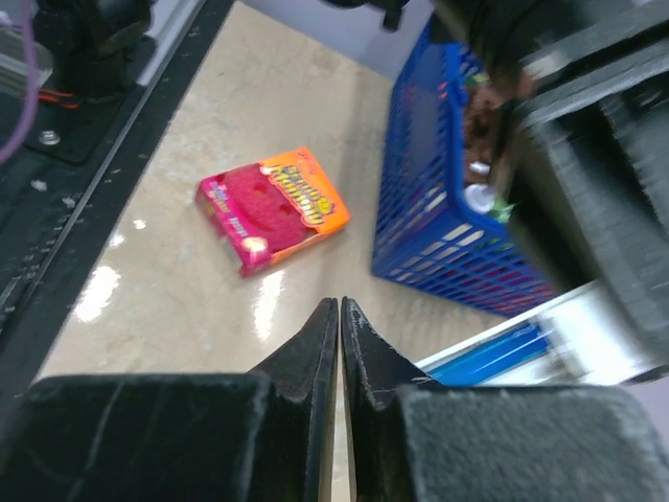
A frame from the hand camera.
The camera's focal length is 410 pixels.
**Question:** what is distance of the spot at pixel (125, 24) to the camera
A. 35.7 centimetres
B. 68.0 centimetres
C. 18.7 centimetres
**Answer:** A. 35.7 centimetres

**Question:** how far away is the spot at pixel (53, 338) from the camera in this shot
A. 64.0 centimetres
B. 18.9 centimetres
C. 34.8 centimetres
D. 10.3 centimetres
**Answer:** C. 34.8 centimetres

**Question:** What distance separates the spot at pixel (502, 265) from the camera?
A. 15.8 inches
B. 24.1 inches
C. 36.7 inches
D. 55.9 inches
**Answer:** A. 15.8 inches

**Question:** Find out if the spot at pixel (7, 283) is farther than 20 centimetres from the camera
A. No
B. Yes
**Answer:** B. Yes

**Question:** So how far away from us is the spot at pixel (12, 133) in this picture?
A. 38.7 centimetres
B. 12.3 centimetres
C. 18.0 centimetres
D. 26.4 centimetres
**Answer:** A. 38.7 centimetres

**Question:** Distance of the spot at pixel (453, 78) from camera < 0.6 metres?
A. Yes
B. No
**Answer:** A. Yes

